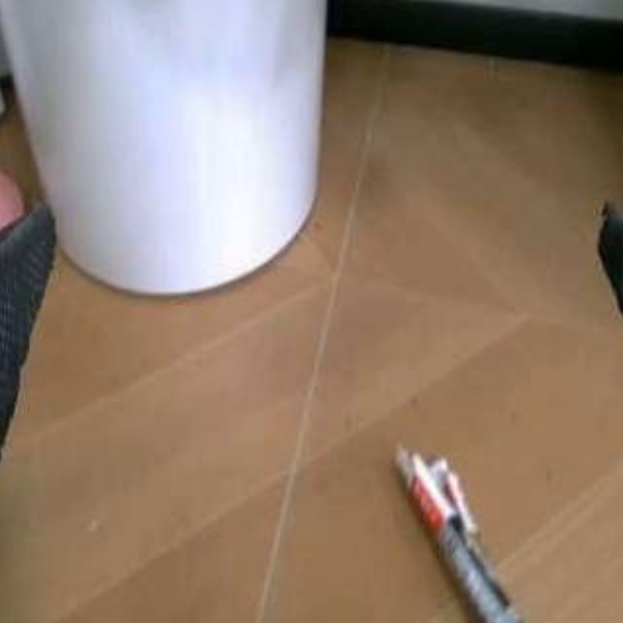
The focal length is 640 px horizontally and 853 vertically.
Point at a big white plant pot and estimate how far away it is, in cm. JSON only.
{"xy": [161, 6], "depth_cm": 54.4}
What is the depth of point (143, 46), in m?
0.561
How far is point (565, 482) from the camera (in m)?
0.553
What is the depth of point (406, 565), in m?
0.516
